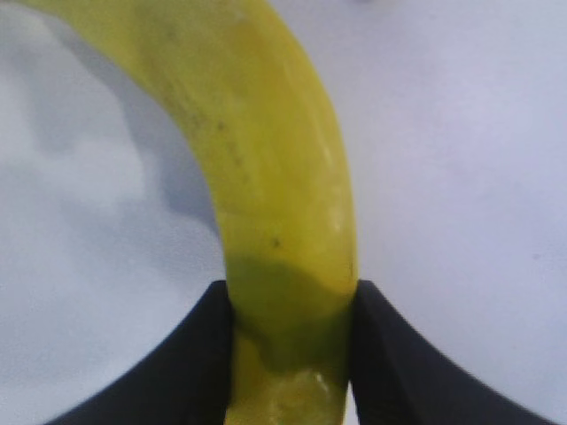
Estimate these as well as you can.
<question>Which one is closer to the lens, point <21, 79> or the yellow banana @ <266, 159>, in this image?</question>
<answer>the yellow banana @ <266, 159></answer>
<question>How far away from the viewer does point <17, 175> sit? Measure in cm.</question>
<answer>13.7 centimetres</answer>
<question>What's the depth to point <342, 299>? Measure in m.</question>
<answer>0.103 metres</answer>
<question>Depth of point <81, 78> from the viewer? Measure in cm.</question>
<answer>13.3 centimetres</answer>
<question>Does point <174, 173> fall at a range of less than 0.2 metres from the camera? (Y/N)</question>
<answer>Y</answer>
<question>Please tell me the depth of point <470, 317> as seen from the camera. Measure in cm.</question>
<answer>17.5 centimetres</answer>
